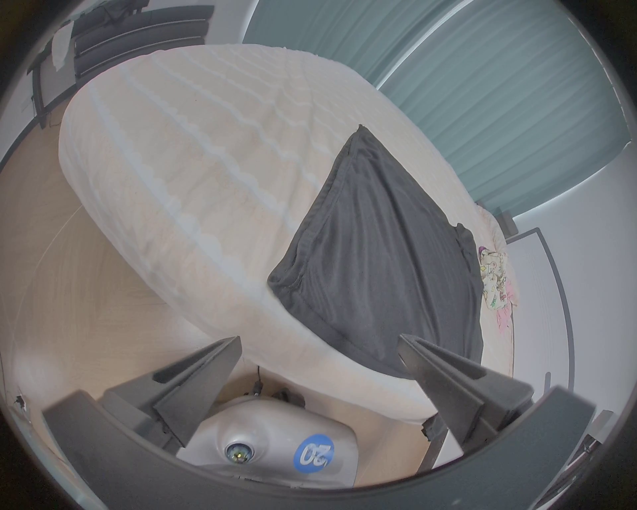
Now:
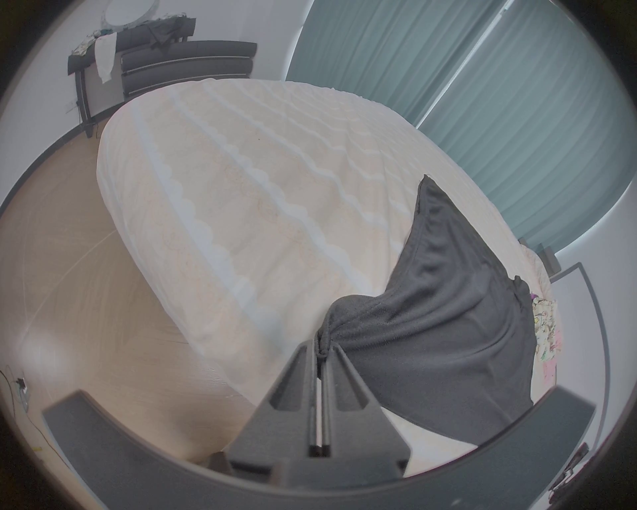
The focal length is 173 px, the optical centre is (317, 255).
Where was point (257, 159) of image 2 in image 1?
[191, 116]
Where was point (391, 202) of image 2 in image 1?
[313, 144]
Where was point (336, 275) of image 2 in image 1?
[244, 193]
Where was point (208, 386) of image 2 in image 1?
[178, 341]
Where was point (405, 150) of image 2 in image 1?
[348, 105]
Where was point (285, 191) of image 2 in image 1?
[211, 137]
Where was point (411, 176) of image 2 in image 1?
[346, 126]
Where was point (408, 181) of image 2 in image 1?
[340, 129]
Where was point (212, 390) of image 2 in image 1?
[181, 344]
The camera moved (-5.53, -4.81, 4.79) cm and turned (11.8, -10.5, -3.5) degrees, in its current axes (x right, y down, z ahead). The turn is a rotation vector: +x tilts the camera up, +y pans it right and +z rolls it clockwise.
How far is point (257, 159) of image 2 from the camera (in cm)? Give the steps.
Match in image 1: (191, 116)
Lens distortion: too large to triangulate
Depth by eye ≈ 17.2 cm
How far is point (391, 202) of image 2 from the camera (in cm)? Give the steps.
Match in image 1: (313, 144)
Lens distortion: too large to triangulate
Depth by eye ≈ 23.3 cm
